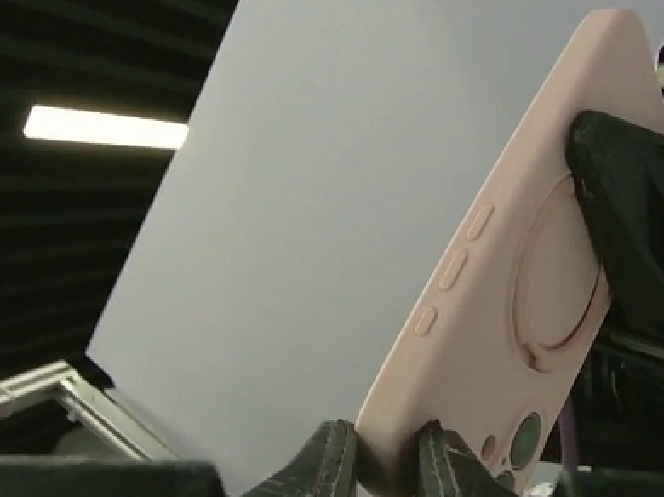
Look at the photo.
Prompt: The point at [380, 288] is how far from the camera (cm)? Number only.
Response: 62.6

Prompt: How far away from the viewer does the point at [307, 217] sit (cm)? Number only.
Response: 64.2

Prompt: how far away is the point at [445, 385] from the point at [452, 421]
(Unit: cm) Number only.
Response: 0.9

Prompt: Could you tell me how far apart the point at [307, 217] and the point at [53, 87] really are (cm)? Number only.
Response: 178.5

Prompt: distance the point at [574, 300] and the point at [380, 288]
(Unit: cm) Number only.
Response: 44.6

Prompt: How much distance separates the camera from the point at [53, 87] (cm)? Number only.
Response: 213.9

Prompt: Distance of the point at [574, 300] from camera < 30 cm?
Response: yep

